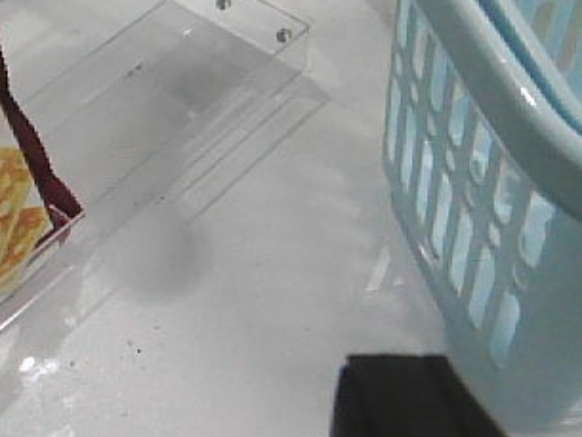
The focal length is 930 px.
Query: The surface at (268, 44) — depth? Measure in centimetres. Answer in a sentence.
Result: The surface at (268, 44) sits about 55.2 cm away.
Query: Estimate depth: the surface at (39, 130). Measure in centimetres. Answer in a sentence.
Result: It's 49.7 cm away.
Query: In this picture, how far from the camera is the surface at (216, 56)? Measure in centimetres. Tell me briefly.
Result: 54.3 cm from the camera.
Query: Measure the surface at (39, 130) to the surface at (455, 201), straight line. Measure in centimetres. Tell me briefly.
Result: Looks like 23.2 cm.
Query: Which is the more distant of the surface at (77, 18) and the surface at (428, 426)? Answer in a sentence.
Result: The surface at (77, 18) is further.
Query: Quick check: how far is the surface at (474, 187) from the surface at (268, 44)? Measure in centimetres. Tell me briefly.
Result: Roughly 22.2 cm in a straight line.
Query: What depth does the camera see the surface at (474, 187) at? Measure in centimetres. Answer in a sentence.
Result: I'd say 36.6 cm.
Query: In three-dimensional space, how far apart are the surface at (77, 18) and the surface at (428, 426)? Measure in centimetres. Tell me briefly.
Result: Somewhere around 50.2 cm.
